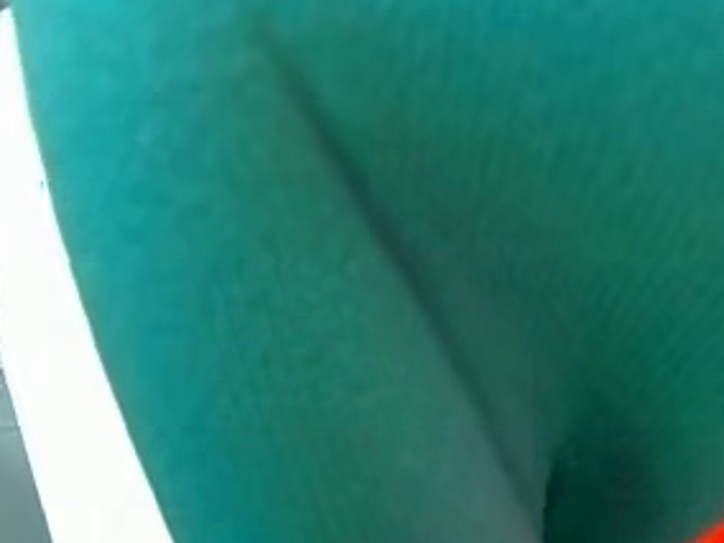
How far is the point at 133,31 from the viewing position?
51mm

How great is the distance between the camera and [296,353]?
51 millimetres

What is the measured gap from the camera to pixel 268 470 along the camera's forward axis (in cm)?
5.1

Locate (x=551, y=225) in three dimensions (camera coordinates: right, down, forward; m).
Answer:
(0.010, -0.002, 0.055)

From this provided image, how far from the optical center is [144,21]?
51 millimetres

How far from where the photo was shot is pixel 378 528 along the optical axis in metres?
0.050

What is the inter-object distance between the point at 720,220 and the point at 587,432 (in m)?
0.014

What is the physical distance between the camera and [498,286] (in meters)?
0.056

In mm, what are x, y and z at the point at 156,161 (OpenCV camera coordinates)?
(-10, -5, 51)

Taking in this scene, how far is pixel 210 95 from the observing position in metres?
0.051

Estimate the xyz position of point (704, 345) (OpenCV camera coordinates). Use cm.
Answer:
(2.0, 0.4, 5.8)

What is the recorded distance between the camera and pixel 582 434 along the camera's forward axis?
60 mm

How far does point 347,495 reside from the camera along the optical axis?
5.0 centimetres
